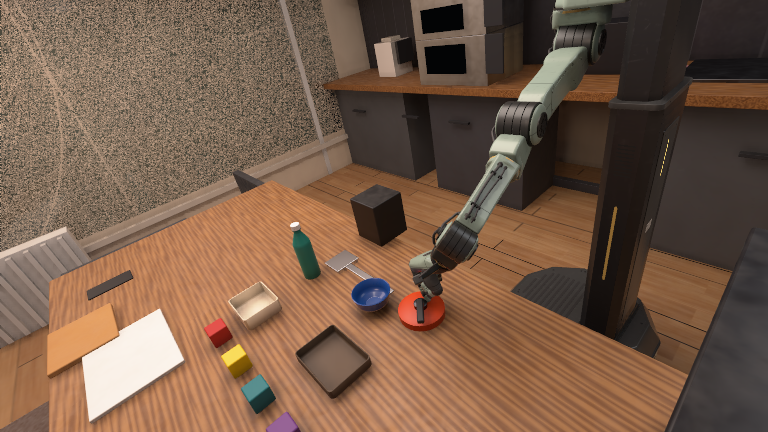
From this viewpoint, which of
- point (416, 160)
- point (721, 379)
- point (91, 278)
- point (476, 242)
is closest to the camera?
point (721, 379)

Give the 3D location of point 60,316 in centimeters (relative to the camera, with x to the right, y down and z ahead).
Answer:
(-112.4, 34.9, 123.1)

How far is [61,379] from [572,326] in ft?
4.434

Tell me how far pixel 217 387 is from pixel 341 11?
11.557 feet

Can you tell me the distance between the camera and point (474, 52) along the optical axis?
220.4 centimetres

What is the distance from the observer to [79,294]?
1330 millimetres

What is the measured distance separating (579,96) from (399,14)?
2.038m

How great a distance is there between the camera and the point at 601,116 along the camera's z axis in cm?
272.5

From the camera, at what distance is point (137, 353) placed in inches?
39.06

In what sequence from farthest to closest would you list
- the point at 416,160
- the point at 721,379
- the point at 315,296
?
the point at 416,160, the point at 315,296, the point at 721,379

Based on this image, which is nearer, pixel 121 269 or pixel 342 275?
pixel 342 275

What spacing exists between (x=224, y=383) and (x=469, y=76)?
2.172 metres

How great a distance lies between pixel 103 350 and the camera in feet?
3.371

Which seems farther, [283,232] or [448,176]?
[448,176]

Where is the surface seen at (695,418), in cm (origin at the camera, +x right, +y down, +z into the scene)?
(22.5, 14.6, 25.6)

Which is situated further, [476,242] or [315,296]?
[315,296]

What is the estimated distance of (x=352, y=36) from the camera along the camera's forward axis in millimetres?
3591

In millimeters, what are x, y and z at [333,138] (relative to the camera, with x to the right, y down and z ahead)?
(-538, -826, 3773)

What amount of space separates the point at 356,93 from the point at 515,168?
9.415ft

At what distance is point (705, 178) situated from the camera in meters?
1.695

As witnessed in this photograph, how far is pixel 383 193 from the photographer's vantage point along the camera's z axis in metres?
1.231

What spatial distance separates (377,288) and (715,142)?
171.7 centimetres

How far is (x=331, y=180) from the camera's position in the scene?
12.173 ft
